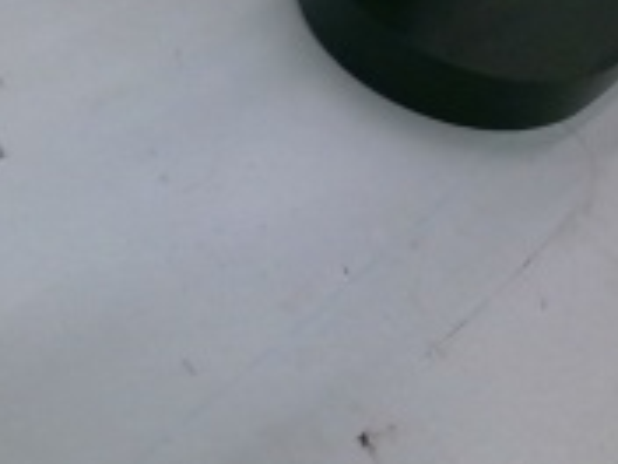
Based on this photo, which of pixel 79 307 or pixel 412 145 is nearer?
pixel 79 307

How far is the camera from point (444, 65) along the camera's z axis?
0.289 meters

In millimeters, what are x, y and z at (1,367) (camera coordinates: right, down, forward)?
(-91, 40, 218)

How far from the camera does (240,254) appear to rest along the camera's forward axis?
25.9cm

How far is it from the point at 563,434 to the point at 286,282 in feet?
0.326

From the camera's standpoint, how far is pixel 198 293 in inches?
9.71

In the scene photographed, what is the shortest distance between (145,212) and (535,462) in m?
0.148

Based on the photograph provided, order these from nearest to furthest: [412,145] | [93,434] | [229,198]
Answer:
[93,434] → [229,198] → [412,145]

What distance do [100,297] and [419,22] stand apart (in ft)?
0.636

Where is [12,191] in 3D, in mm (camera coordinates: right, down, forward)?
(-101, -14, 250)

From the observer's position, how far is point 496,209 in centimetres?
29.7

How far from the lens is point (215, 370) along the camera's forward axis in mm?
235

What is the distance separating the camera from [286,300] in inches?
9.99

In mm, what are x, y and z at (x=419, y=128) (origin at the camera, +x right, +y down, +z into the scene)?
(43, -41, 309)

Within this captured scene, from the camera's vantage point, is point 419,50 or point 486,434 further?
point 419,50

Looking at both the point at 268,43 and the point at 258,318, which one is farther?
the point at 268,43

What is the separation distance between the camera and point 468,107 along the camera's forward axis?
0.306 metres

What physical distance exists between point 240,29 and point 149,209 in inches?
3.90

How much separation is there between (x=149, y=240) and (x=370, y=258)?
7.7 cm

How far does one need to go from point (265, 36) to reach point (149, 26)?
0.048 meters

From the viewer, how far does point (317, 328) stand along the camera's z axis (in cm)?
25.1

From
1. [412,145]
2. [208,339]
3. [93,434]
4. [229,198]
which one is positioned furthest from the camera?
[412,145]

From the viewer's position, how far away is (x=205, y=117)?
28.7 centimetres
